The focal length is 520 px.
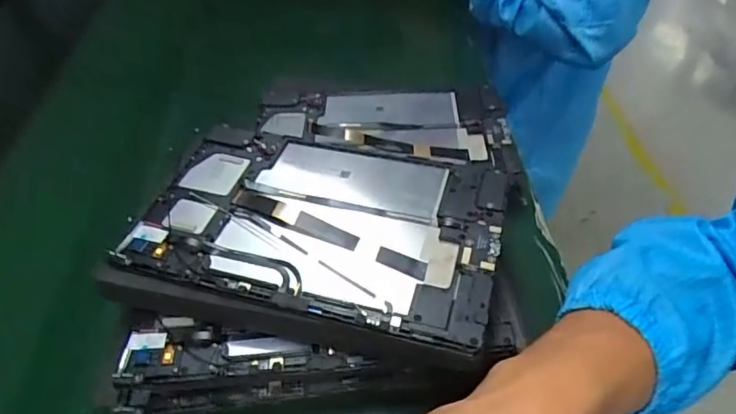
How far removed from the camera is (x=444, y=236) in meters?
0.339

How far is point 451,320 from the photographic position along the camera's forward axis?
0.967 ft

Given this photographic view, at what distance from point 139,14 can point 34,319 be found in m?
0.895

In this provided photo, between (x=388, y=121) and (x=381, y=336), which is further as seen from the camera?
(x=388, y=121)

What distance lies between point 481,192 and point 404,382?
13.8 cm

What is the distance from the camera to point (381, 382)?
0.321m

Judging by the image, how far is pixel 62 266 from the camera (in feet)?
4.663

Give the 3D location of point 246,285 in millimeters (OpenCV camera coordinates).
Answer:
(-74, 48, 318)

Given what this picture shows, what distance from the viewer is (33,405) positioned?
143.3 cm

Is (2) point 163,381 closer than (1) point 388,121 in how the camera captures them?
Yes

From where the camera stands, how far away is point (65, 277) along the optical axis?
142.4cm

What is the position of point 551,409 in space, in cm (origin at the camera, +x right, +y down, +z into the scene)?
(9.0, 10.0, 25.5)

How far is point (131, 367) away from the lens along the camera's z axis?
0.311 metres

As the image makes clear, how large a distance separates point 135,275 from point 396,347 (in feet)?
0.560

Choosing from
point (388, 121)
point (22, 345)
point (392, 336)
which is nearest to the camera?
point (392, 336)

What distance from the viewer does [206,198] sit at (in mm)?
373

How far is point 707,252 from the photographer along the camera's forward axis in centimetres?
33.7

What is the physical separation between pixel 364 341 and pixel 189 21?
886 millimetres

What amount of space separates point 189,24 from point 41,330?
0.963 meters

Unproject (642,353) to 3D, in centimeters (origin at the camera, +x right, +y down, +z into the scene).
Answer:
(15.3, 8.2, 28.9)

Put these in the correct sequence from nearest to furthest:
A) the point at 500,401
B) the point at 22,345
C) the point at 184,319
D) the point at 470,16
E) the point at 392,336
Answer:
the point at 500,401
the point at 392,336
the point at 184,319
the point at 470,16
the point at 22,345

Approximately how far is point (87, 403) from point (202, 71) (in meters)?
1.043

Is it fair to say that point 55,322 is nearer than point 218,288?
No
